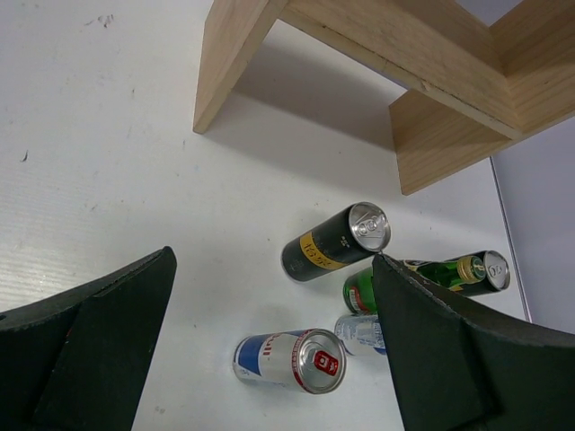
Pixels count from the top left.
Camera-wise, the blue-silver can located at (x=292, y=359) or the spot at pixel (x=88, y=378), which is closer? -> The spot at pixel (x=88, y=378) is closer to the camera.
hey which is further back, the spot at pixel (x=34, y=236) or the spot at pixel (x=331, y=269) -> It's the spot at pixel (x=331, y=269).
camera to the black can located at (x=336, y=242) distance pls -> Close to 0.360 m.
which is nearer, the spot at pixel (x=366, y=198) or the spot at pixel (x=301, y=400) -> The spot at pixel (x=301, y=400), I think.
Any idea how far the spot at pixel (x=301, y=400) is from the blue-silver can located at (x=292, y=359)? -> Somewhere around 0.159 m.
